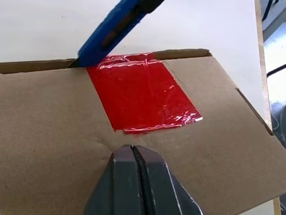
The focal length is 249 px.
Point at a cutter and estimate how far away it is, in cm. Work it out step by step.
Pixel: (118, 21)
Endpoints: (113, 9), (132, 28)
Size in the image = sqrt((132 - 113)^2 + (28 - 9)^2) = 27 px
True size: about 1.3 cm
Depth = focal length * true size / size in the image = 249 * 1.3 / 27 = 12.0 cm
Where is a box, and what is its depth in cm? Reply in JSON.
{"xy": [51, 147], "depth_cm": 9.9}
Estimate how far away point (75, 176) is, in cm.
9.5
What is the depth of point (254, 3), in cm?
29.3
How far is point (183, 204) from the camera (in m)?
0.064
